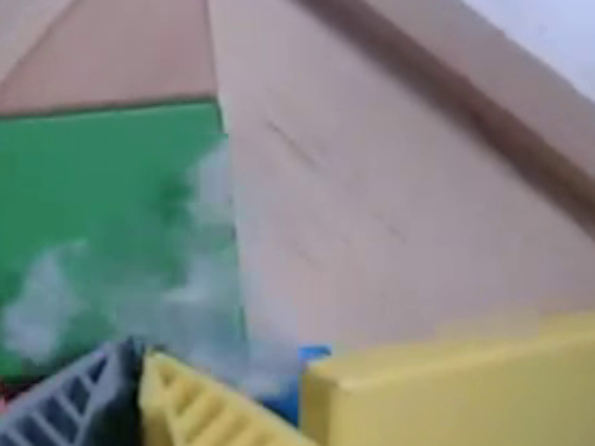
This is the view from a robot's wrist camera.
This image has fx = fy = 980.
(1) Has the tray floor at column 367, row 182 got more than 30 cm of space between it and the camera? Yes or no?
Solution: No
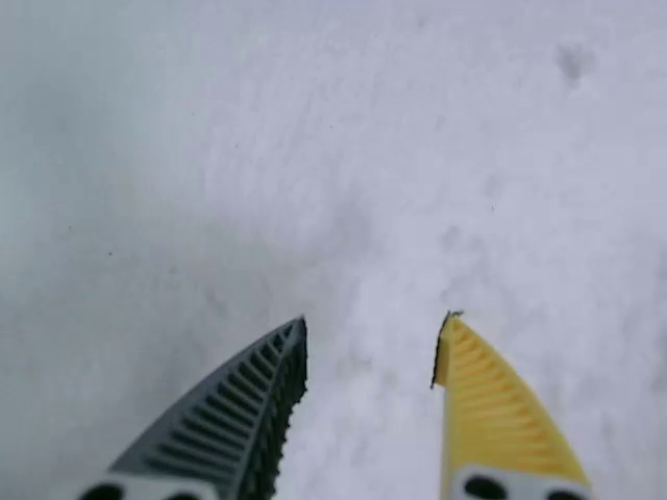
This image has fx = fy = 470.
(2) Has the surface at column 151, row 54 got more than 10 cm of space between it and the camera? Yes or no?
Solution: Yes
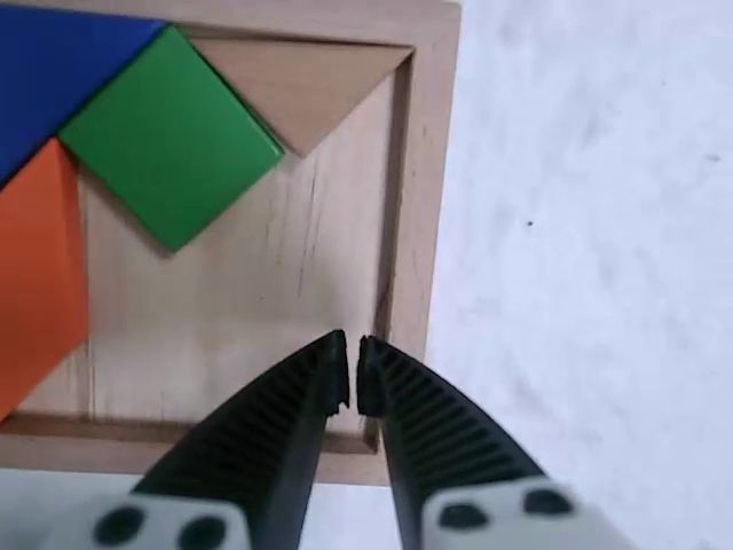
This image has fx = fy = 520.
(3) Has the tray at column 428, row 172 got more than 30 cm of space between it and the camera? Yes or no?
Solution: No
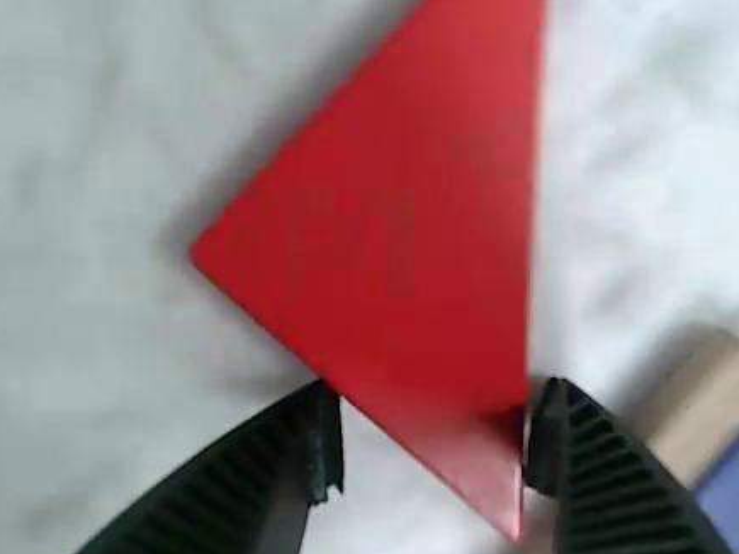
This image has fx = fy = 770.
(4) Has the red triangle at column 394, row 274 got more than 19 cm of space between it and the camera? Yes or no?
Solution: No
